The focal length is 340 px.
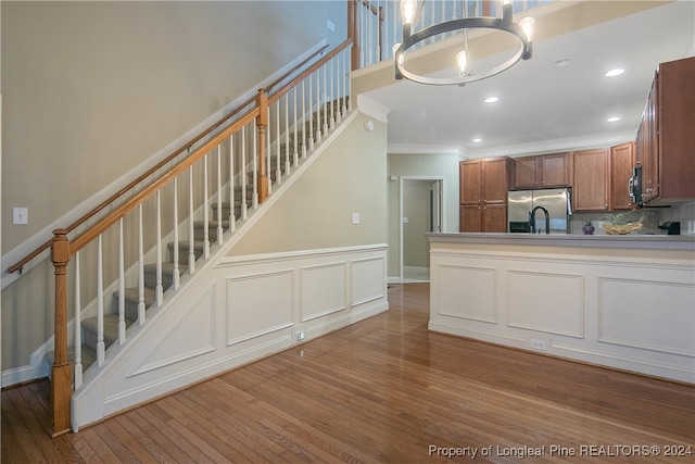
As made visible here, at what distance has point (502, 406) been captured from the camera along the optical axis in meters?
2.18

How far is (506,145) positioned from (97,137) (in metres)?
6.26

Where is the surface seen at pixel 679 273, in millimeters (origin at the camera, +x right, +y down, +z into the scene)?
(2400, 298, 2482)

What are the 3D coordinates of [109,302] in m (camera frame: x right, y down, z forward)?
(-2.06, 0.61, 2.97)

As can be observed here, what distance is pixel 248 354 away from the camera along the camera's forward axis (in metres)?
2.92

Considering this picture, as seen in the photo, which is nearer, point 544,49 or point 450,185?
point 544,49

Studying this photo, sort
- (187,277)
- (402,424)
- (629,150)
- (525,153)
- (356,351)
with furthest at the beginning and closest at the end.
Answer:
(525,153), (629,150), (356,351), (187,277), (402,424)

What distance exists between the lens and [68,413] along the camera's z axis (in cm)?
196

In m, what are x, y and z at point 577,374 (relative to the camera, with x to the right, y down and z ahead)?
(1.78, 1.10, 2.66)

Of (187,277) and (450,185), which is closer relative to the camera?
(187,277)

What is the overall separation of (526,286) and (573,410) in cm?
117

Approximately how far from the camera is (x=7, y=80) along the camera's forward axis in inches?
98.8

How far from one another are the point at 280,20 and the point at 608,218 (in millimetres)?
5903

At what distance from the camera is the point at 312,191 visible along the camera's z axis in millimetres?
3523

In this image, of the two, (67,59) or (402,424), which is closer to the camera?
(402,424)

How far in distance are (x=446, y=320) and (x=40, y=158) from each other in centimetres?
385

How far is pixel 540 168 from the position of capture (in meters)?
6.02

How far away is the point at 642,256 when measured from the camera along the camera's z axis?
8.54 ft

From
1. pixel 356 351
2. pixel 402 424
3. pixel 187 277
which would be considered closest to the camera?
pixel 402 424

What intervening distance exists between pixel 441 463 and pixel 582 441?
81 centimetres

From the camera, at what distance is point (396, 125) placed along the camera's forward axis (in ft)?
17.0

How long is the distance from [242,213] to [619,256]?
9.98ft

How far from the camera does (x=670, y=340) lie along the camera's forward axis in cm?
253
